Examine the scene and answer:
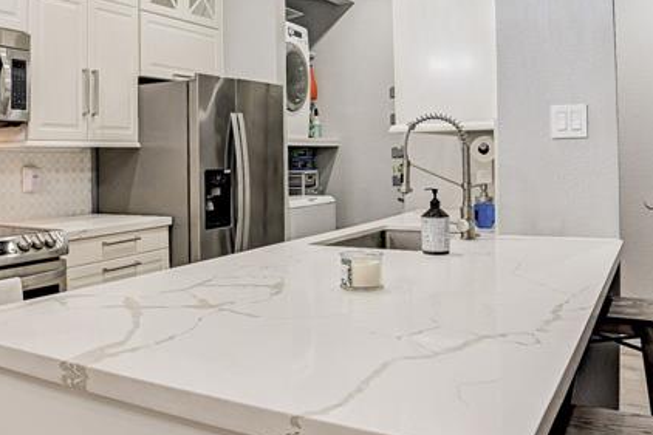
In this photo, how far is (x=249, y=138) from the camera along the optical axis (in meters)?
4.23

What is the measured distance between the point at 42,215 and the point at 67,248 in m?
0.76

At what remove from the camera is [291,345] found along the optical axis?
115cm

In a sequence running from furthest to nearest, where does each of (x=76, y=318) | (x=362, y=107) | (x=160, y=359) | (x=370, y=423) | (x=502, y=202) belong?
(x=362, y=107), (x=502, y=202), (x=76, y=318), (x=160, y=359), (x=370, y=423)

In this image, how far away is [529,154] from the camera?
2.78 meters

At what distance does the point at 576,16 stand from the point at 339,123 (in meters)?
3.23

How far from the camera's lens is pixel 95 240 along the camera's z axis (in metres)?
3.31

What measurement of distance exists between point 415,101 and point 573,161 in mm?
632

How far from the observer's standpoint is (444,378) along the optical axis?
1.01 meters

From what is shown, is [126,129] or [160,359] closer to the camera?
[160,359]

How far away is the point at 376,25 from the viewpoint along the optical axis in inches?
224

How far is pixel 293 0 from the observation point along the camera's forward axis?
569cm

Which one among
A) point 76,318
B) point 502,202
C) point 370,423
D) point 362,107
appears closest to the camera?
point 370,423

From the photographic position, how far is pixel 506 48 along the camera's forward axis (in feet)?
9.10

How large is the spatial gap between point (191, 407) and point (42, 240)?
2.27 meters

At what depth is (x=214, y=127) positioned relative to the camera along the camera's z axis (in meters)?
3.91

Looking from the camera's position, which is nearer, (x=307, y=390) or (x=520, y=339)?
(x=307, y=390)

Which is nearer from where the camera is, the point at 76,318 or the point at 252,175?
the point at 76,318

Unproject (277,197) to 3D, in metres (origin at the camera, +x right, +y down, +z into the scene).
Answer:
(-0.33, -0.14, 4.52)

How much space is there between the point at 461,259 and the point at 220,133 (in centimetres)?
212

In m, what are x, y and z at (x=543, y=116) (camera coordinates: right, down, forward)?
(0.78, -0.38, 2.75)

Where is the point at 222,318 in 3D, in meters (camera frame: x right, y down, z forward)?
(-0.20, 0.18, 1.33)

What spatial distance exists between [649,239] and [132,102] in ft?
11.1
